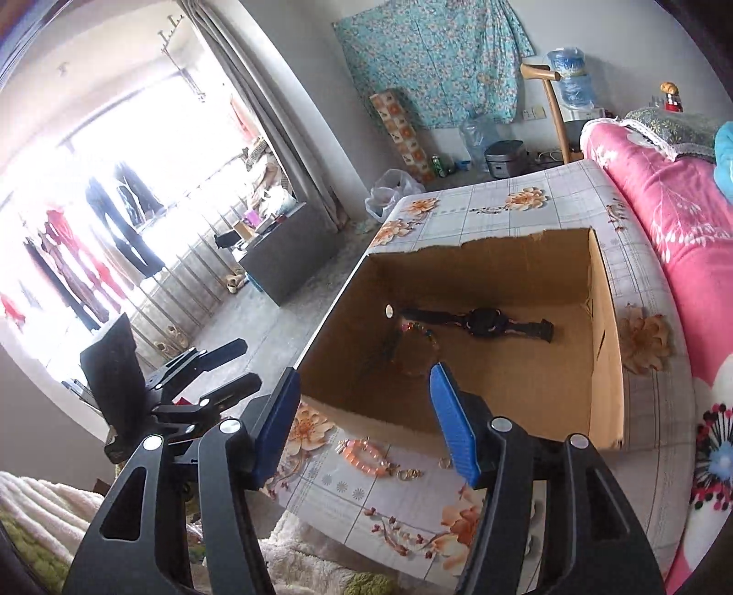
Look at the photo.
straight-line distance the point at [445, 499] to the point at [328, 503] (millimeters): 140
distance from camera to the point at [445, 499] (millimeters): 220
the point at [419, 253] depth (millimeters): 352
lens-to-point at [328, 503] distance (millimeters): 271
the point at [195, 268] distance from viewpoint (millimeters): 2229
